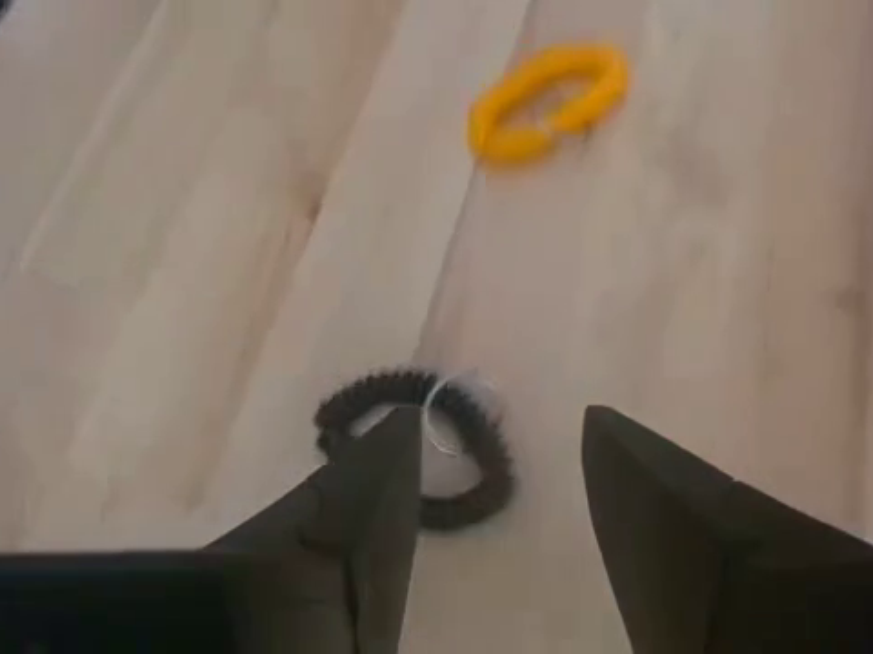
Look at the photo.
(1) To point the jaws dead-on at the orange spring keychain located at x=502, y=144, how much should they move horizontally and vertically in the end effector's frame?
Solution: Right: 0.006 meters and up: 0.045 meters
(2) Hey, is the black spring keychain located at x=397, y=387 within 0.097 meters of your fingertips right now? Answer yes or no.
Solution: Yes
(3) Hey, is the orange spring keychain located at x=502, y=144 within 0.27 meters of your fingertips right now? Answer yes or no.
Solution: Yes
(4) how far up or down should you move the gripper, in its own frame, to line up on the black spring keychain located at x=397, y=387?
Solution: Down: 0.022 meters
